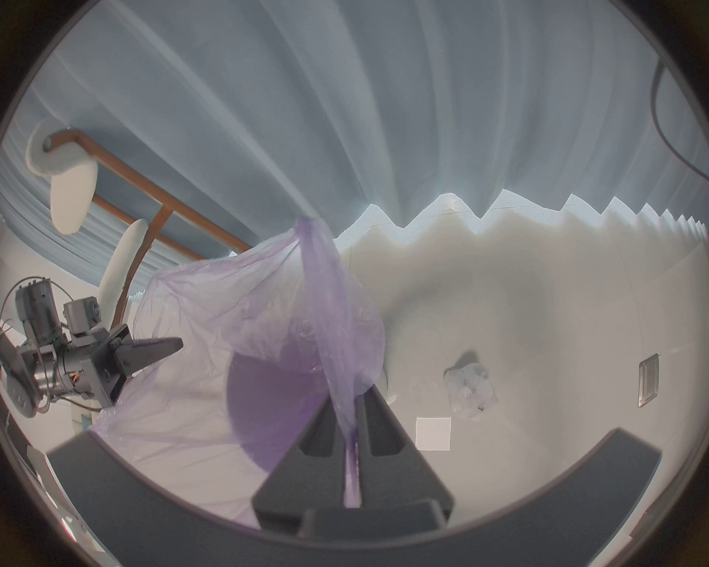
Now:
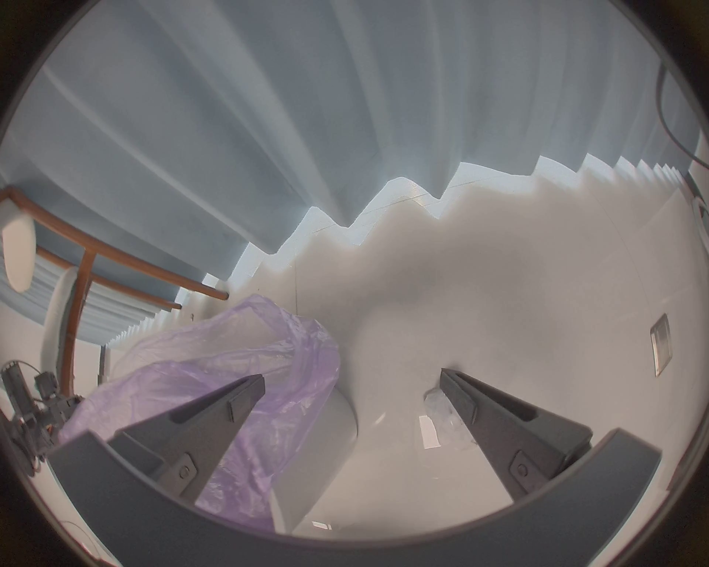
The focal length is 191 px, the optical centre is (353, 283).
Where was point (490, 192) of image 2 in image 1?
[522, 219]
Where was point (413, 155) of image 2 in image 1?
[466, 180]
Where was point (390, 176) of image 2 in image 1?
[443, 190]
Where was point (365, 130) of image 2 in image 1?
[433, 153]
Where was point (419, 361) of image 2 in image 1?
[444, 343]
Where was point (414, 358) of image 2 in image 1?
[440, 340]
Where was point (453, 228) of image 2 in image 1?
[487, 244]
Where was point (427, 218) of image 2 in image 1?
[467, 231]
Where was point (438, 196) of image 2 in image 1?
[479, 215]
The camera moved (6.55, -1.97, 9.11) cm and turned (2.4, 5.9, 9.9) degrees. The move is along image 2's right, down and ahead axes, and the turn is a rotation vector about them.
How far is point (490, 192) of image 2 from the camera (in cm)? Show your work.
Same point in image 1: (522, 219)
Lens distortion: too large to triangulate
Estimated depth ≈ 35.6 cm
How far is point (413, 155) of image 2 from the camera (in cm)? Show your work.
Same point in image 1: (466, 180)
Lens distortion: too large to triangulate
Estimated depth ≈ 30.9 cm
